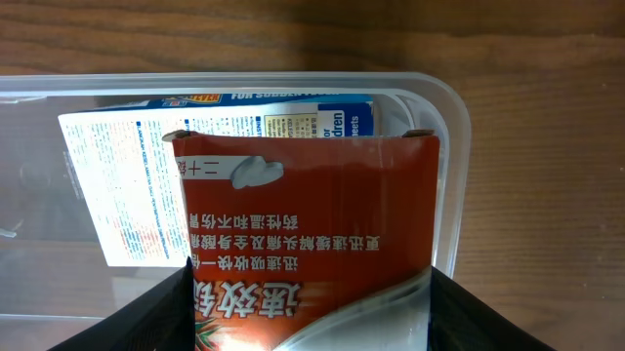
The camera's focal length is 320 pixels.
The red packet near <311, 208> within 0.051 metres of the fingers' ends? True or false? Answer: True
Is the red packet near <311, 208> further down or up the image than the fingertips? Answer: Up
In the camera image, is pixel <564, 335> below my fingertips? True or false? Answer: True
